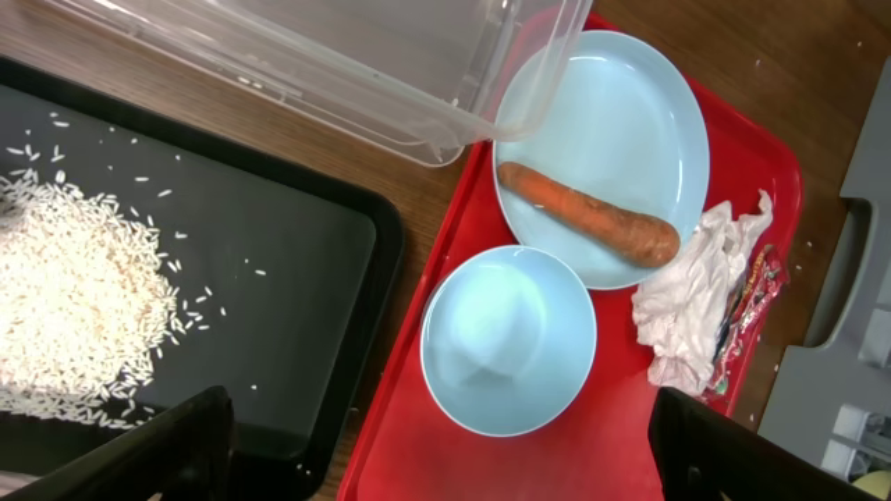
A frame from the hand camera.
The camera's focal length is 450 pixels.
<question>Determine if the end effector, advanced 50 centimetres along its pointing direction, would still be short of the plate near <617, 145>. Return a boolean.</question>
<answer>false</answer>
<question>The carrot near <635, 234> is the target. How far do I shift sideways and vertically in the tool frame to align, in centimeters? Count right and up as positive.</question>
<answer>(13.2, -5.6)</answer>
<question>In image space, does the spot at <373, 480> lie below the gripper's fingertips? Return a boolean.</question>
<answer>true</answer>
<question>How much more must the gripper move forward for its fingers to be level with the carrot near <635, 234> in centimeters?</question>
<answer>21.8</answer>
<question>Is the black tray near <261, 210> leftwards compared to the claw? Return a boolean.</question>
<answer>true</answer>
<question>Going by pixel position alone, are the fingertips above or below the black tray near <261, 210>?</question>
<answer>below</answer>
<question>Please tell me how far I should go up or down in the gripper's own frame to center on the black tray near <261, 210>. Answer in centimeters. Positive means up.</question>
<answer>-2.6</answer>
